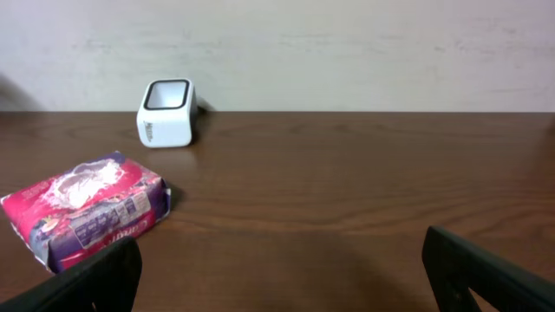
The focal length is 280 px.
Along where the gripper points, the separation between its tips and the snack is 16.1 centimeters.
In this image, the snack sits on the gripper's left.
